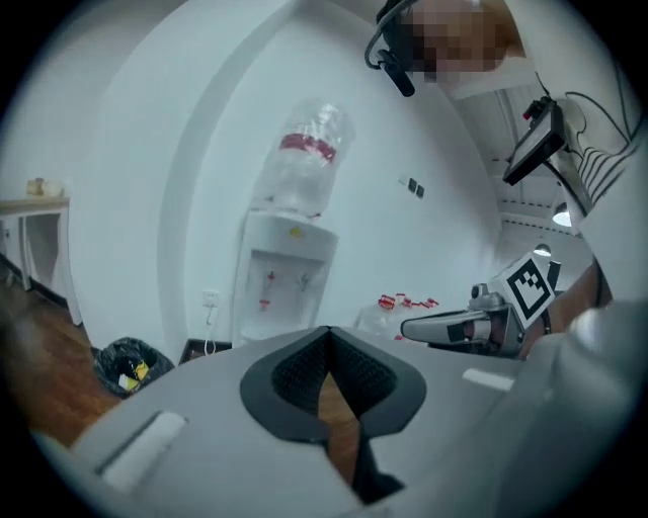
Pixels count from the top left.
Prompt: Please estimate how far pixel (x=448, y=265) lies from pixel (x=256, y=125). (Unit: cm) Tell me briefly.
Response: Straight-line distance, pixel (x=448, y=265) to pixel (x=256, y=125): 215.9 cm.

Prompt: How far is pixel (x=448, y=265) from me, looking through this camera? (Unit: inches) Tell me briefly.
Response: The estimated depth of pixel (x=448, y=265) from the camera is 60.6 in.

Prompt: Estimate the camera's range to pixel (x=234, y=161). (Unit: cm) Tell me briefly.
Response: From the lens, pixel (x=234, y=161) is about 54.2 cm away.

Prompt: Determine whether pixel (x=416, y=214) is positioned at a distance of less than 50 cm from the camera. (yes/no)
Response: no

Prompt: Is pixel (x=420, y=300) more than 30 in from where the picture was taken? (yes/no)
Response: yes

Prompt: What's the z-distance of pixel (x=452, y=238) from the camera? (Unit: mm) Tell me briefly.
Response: The camera is separated from pixel (x=452, y=238) by 1452 mm.

